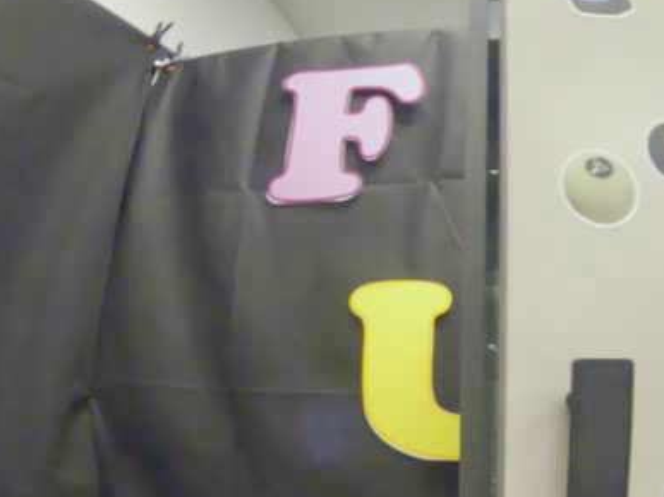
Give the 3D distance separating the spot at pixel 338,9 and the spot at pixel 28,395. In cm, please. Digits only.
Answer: 251.6
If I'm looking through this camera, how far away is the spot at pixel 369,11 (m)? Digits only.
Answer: 2.607
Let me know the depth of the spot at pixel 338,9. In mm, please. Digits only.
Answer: 2638
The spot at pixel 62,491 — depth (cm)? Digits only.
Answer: 80.6
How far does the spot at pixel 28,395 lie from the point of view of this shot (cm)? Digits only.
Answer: 81.5
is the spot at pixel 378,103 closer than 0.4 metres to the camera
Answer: no
